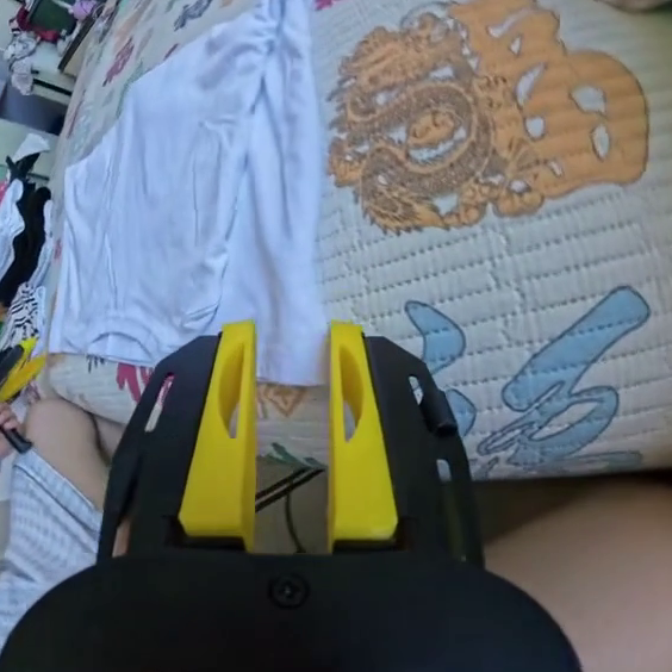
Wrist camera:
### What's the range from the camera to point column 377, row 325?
16 centimetres

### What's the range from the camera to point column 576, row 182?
12 centimetres

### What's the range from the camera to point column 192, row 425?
8 centimetres

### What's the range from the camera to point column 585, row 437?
12 centimetres

